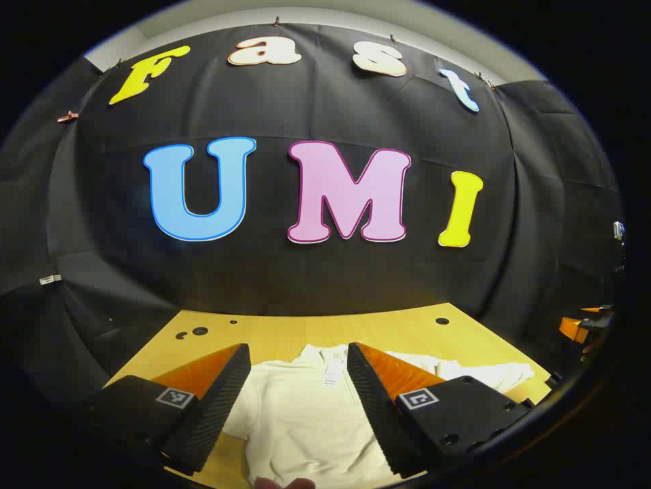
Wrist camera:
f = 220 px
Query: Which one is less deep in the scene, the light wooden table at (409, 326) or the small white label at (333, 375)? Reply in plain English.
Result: In the depth comparison of the light wooden table at (409, 326) and the small white label at (333, 375), the closer one is the small white label.
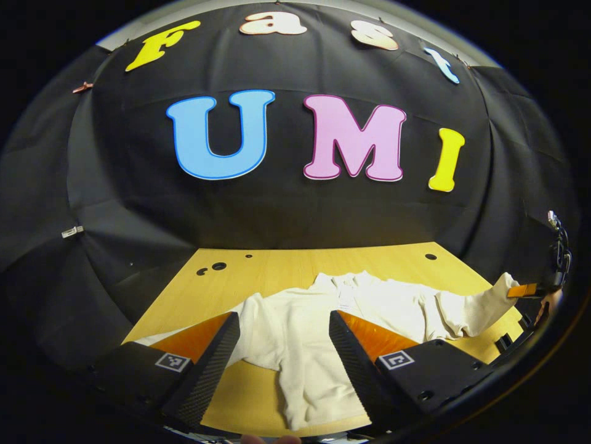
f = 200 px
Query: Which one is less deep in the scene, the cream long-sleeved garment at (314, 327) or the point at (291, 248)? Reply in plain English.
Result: In the depth comparison of the cream long-sleeved garment at (314, 327) and the point at (291, 248), the closer one is the cream long-sleeved garment at (314, 327).
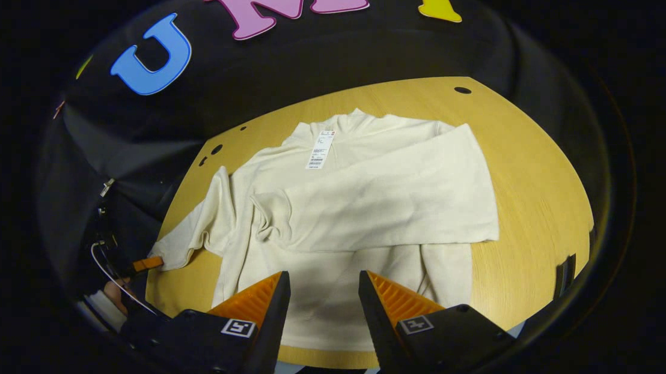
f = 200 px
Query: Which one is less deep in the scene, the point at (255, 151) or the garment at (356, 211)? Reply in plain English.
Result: In the depth comparison of the point at (255, 151) and the garment at (356, 211), the closer one is the garment at (356, 211).
